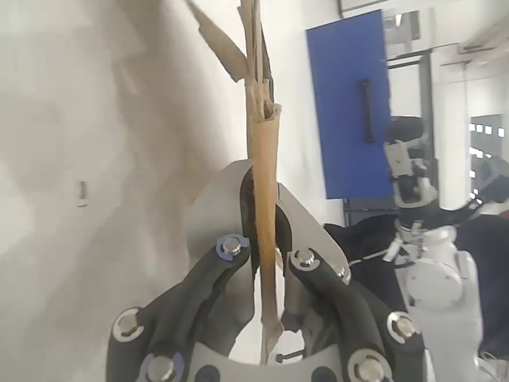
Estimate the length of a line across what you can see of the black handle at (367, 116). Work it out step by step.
Actual span ~ 13.6 cm
Endpoints: (364, 79), (370, 143)
Span in pixels = sqrt((370 - 364)**2 + (143 - 79)**2) = 64 px
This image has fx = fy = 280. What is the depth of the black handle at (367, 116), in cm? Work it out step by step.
Depth = focal length * actual span / span in pixels = 280 * 13.6 / 64 = 59.5 cm
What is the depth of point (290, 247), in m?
0.10
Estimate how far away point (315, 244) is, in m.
0.10
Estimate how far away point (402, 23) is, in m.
5.82
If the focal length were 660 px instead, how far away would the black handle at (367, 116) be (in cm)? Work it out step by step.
Depth = focal length * actual span / span in pixels = 660 * 13.6 / 64 = 140.2 cm
